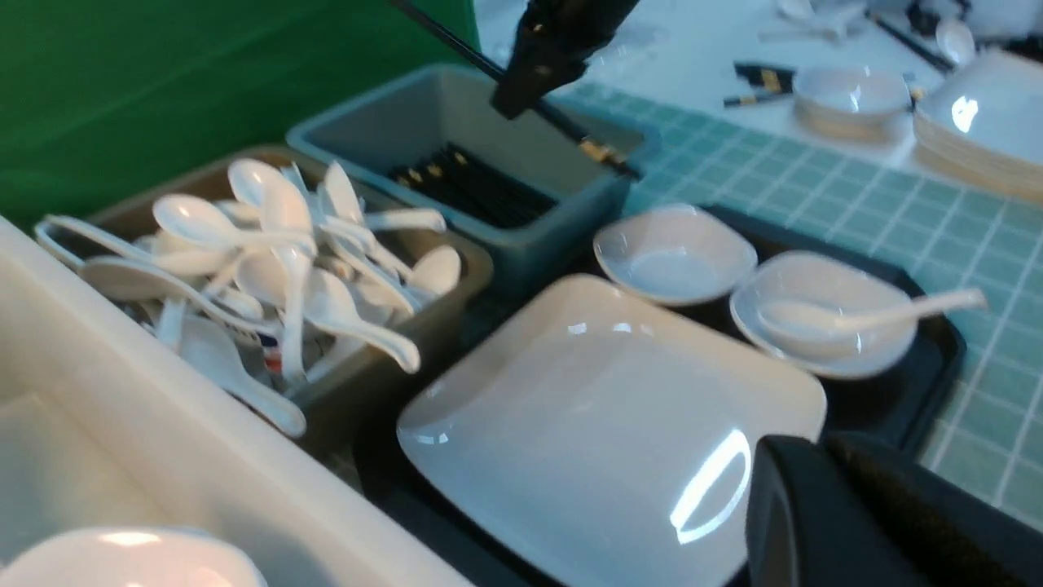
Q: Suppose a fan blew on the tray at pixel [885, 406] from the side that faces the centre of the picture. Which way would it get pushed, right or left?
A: Right
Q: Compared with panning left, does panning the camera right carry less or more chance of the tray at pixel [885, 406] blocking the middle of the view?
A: More
